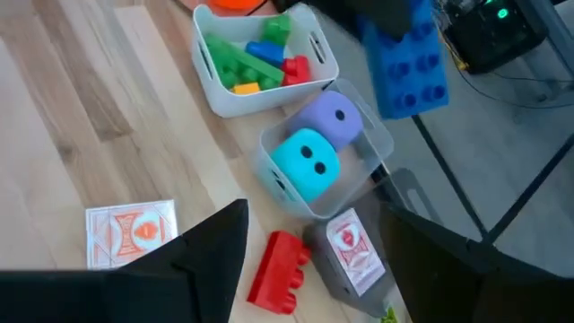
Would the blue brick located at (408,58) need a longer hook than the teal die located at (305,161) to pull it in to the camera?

no

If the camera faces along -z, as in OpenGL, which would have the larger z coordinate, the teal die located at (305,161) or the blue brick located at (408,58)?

the blue brick

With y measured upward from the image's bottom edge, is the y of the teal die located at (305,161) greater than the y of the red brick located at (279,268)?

yes

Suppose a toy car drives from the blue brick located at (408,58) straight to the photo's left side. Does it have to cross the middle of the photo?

yes

